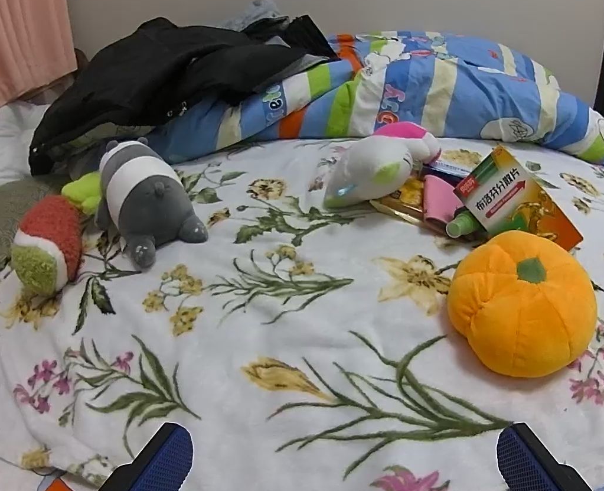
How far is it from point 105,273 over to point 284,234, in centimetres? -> ~26.8 cm
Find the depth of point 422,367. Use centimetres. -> ~29.0 cm
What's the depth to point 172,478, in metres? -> ~0.084 m
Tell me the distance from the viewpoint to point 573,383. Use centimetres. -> ~24.5 cm
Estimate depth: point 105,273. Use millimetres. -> ~478 mm
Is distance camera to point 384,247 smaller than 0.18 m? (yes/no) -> No
